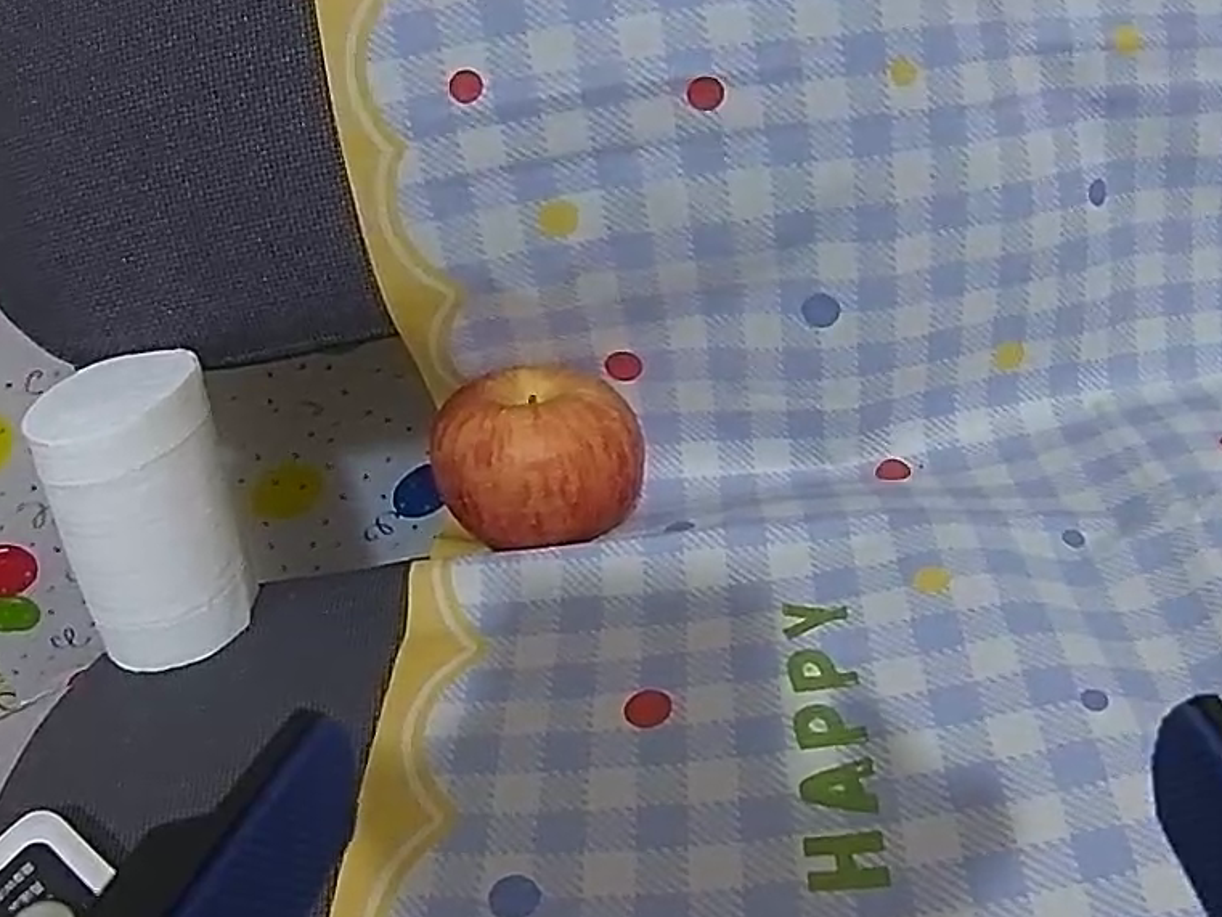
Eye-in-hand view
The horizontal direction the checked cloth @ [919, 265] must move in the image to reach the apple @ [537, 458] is left.
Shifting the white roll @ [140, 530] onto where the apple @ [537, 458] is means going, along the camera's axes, 0.138 m to the right, 0.025 m up and 0.049 m forward.
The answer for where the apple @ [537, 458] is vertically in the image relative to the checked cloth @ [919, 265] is down.
